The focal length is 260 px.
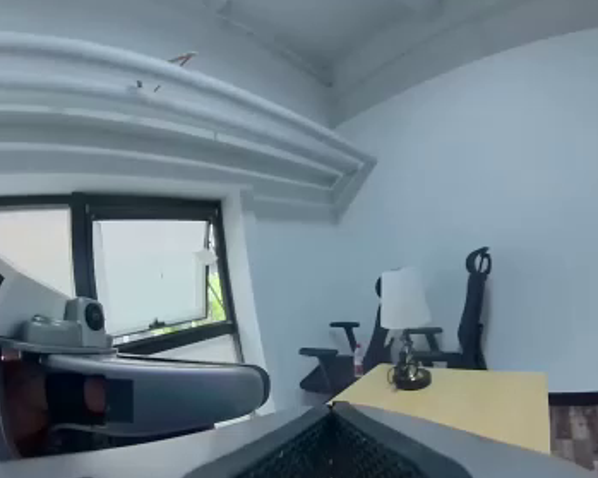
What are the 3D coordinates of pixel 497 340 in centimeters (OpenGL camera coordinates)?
(132.9, -64.8, -135.4)

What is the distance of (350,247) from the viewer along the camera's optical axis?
2304 millimetres

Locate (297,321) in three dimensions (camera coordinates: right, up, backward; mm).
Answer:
(-20, -608, -1861)

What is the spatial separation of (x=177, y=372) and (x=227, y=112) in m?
1.606

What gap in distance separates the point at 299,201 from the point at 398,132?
3.272 ft

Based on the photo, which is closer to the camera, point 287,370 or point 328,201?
point 287,370

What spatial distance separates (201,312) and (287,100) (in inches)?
75.60

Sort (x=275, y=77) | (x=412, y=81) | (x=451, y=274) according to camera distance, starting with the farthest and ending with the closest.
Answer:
(x=275, y=77), (x=412, y=81), (x=451, y=274)

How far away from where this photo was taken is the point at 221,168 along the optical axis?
172.7cm

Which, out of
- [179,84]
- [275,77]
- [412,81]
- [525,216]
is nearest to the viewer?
[179,84]

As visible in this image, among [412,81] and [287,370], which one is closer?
[287,370]

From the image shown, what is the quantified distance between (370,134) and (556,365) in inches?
89.41

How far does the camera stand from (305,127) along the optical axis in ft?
5.275

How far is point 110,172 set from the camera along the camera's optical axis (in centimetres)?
129.5

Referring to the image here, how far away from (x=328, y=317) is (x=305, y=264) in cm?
48.2

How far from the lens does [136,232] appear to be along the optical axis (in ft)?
5.267

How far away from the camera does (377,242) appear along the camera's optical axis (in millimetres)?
2095

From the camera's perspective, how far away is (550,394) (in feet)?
3.347

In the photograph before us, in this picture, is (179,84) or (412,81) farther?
(412,81)

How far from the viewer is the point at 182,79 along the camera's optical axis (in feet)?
3.567

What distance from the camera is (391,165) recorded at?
203.4 cm

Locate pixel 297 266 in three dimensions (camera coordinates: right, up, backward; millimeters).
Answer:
(-15, -210, -1996)

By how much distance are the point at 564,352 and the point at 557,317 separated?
0.234 metres
